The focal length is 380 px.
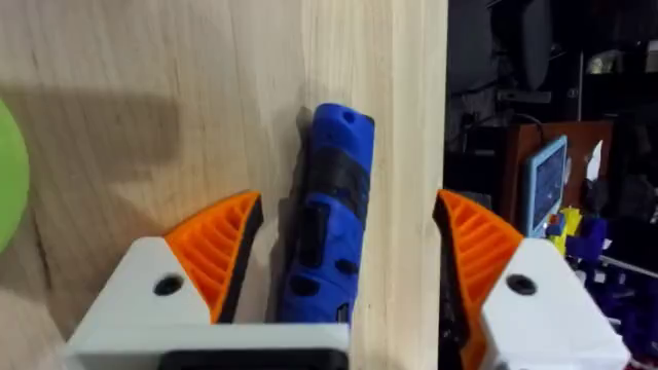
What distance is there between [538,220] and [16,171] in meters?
1.188

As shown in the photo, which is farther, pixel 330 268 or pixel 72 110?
pixel 330 268

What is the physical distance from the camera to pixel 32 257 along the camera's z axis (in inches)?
5.48

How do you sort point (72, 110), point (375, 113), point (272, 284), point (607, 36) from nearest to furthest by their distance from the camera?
point (72, 110) < point (272, 284) < point (375, 113) < point (607, 36)

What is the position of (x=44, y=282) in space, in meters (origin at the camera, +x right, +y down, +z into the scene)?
(-0.110, 0.039, 0.143)

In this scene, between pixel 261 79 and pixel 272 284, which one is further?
pixel 272 284

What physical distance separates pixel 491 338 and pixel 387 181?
0.618 feet

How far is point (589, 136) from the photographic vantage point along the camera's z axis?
1.593 meters

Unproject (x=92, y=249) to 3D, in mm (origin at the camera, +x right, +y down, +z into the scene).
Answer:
(-99, 28, 153)

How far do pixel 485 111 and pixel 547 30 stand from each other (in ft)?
3.619

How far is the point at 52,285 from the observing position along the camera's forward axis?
0.477 ft

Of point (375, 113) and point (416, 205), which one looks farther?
point (416, 205)

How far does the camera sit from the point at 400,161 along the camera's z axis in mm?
312

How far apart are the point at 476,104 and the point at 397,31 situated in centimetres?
319.8

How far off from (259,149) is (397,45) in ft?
0.479

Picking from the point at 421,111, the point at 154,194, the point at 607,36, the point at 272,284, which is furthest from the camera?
the point at 607,36

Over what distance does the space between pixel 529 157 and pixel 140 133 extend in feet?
3.327

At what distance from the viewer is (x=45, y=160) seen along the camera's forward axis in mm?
138

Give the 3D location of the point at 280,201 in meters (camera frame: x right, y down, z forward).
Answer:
(-0.032, 0.013, 0.223)

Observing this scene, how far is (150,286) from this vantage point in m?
0.138

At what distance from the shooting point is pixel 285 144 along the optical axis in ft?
0.721

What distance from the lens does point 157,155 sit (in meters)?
0.167

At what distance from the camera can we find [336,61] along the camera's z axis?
0.240 meters
